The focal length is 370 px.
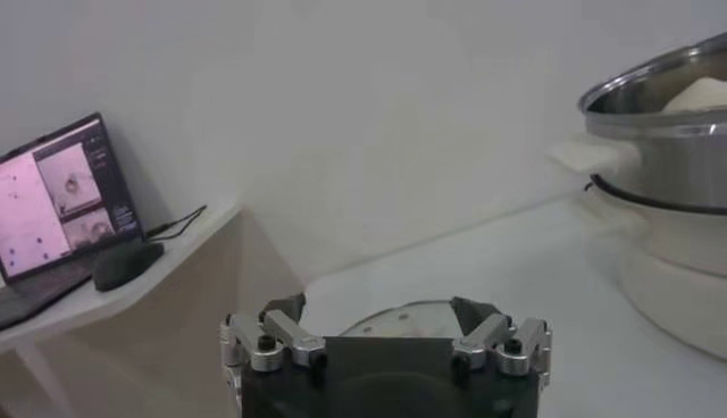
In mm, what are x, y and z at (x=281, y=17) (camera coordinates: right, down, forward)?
(-138, -316, 609)

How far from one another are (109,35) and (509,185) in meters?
0.749

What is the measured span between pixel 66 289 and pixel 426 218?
22.73 inches

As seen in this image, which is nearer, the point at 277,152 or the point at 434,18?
the point at 434,18

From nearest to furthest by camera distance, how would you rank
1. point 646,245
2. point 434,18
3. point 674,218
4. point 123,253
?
point 674,218 → point 646,245 → point 123,253 → point 434,18

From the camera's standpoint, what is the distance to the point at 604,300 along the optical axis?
418mm

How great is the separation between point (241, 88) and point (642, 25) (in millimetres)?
653

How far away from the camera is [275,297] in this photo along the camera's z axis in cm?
78.6

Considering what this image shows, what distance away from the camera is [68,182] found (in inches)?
27.34

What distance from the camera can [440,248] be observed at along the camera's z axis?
676mm

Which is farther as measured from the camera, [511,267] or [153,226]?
[153,226]

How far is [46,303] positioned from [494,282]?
0.614 metres

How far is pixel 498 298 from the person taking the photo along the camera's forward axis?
492 mm

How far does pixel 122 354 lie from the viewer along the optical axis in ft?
2.829

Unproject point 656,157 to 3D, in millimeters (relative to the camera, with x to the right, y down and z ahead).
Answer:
(211, -39, 269)

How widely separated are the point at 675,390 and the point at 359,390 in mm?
321

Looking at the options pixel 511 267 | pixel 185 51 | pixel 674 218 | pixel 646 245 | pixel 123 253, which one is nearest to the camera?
pixel 674 218

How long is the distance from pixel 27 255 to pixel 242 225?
0.427 meters

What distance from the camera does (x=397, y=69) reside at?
622 millimetres

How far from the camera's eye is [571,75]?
60.2 centimetres

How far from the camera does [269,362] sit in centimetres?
14.3

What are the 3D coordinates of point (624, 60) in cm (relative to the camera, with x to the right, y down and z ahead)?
(41.2, -23.8, 58.8)

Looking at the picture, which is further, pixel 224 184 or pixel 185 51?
pixel 224 184
